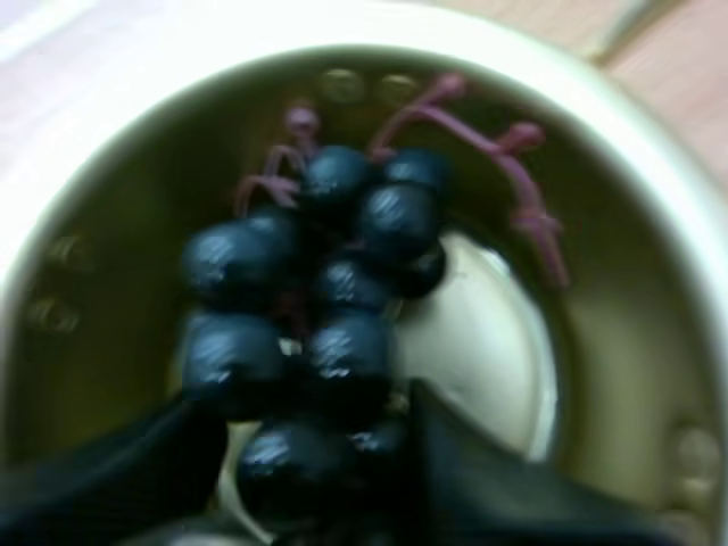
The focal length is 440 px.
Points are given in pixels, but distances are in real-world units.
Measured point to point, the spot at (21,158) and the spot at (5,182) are 1 centimeter apart.
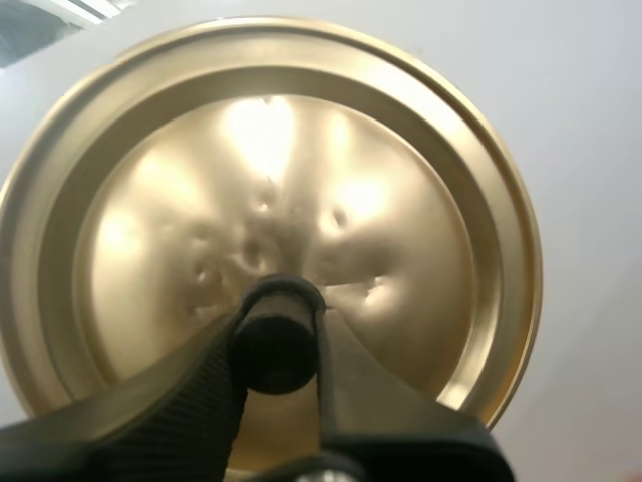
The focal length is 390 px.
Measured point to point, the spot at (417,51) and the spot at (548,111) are 14 centimeters apart.
